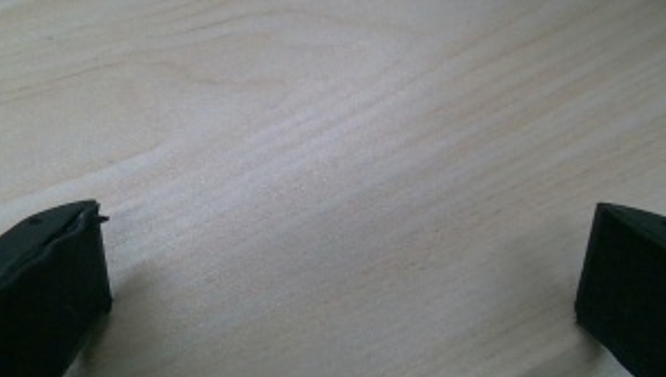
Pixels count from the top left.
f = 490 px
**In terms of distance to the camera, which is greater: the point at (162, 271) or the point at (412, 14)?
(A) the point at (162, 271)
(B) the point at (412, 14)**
(B) the point at (412, 14)

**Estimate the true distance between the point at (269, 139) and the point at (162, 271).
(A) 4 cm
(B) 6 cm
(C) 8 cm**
(A) 4 cm

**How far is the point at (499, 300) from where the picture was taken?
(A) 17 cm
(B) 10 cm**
(B) 10 cm

